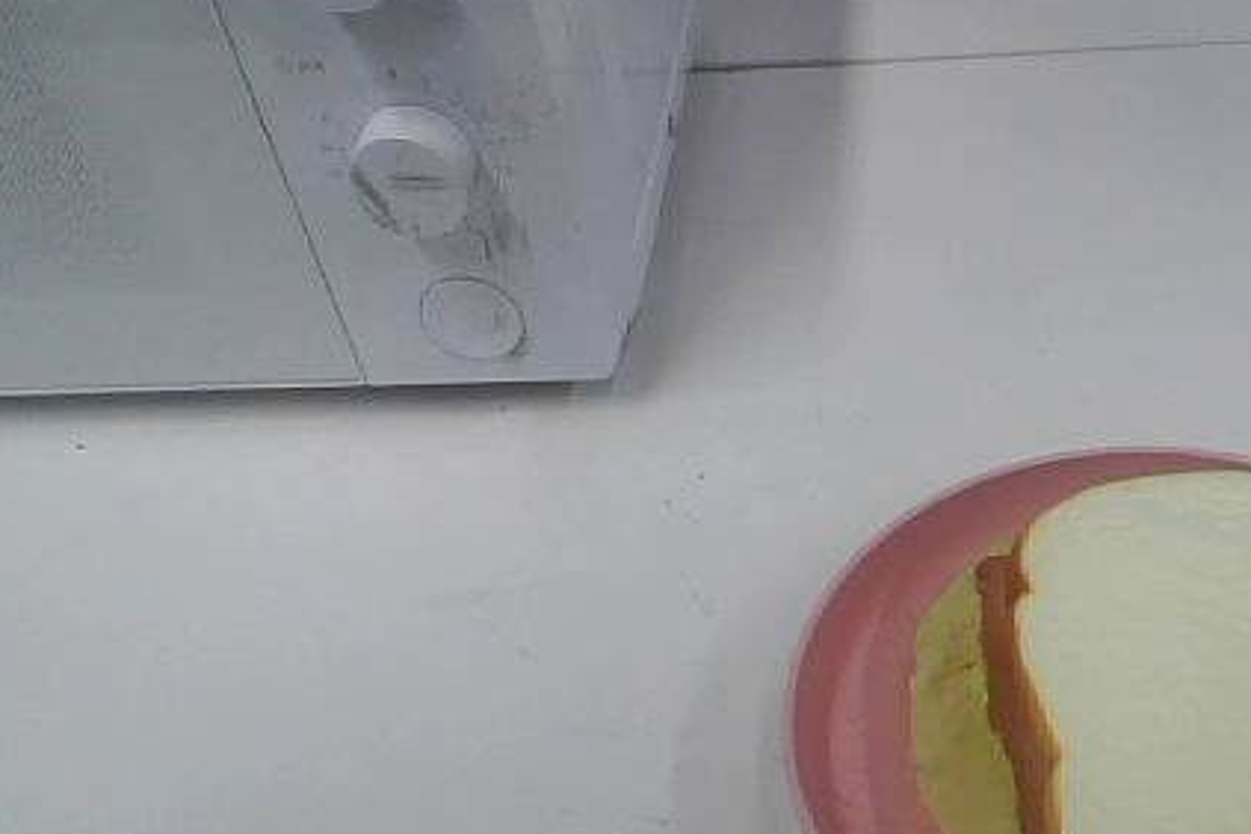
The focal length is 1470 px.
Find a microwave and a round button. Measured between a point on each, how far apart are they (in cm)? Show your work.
Microwave: pixel (167, 170), depth ≈ 47.4 cm
Round button: pixel (471, 317), depth ≈ 51.0 cm
Offset across the image ≈ 9.6 cm
Depth offset = 51.0 − 47.4 = 3.6 cm
Straight-line distance = √(offset across the image² + depth offset²) = √(9.6² + 3.6²) = 10.3 cm
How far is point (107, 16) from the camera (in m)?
0.44
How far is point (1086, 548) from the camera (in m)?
0.41
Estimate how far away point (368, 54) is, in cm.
43.9
